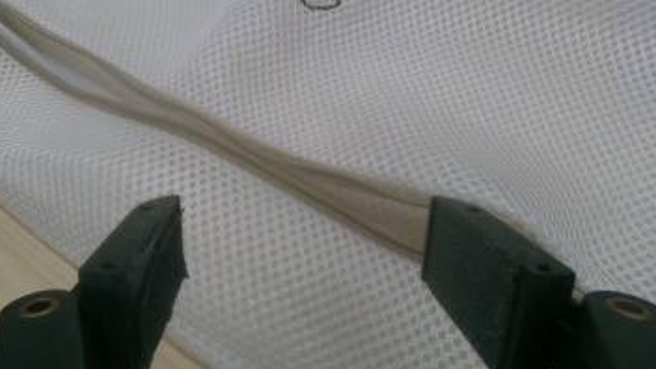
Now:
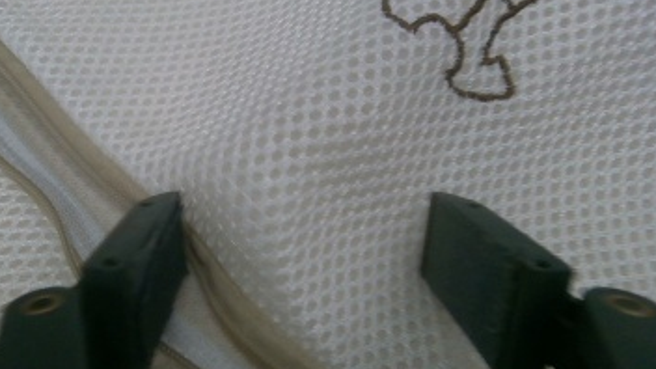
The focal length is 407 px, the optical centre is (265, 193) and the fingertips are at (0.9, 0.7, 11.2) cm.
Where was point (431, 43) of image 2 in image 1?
out of view
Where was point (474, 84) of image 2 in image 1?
[318, 2]
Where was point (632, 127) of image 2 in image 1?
[407, 8]
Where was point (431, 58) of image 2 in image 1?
out of view
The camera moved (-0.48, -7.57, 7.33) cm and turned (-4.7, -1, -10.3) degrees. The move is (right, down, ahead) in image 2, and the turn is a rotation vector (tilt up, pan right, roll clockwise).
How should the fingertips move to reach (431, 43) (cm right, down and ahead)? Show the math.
In image 1: out of view, so can't triangulate
Depth ≈ 12.0 cm
Right of the camera = (x - centre x) · depth / focal length = (431 - 265) · 12.0 / 407 = 4.9 cm
Down from the camera = (y - centre y) · depth / focal length = (43 - 193) · 12.0 / 407 = -4.4 cm
From the fingertips = (right, down, depth) - fingertips = (4.9, -4.4, 12.0) - (0.9, 0.7, 11.2) = (4.0, -5.1, 0.8) cm
Between the fingers? no
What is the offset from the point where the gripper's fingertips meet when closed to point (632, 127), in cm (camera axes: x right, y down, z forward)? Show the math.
In image 1: (407, 8)
Lens distortion: small
Without the rotation = (407, 8) rotated by (4.7, 1, 10.3) degrees = (456, -4)
Parallax in x = 456 - 632 = -176 px
Pixels from centre = 456 - 265 = 191 px
Depth = (focal length · move right - pixels from centre · move ahead) / parallax = (407 · (-0.48) - 191 · 7.33) / (-176) = (-195.36 - 1400.03) / (-176) = -1595.39 / (-176) = 9.1 cm
Right of the camera = (x - centre x) · depth / focal length = (632 - 265) · 9.1 / 407 = 8.2 cm
Down from the camera = (y - centre y) · depth / focal length = (127 - 193) · 9.1 / 407 = -1.5 cm
From the fingertips = (right, down, depth) - fingertips = (8.2, -1.5, 9.1) - (0.9, 0.7, 11.2) = (7.3, -2.2, -2.1) cm
Between the fingers? no
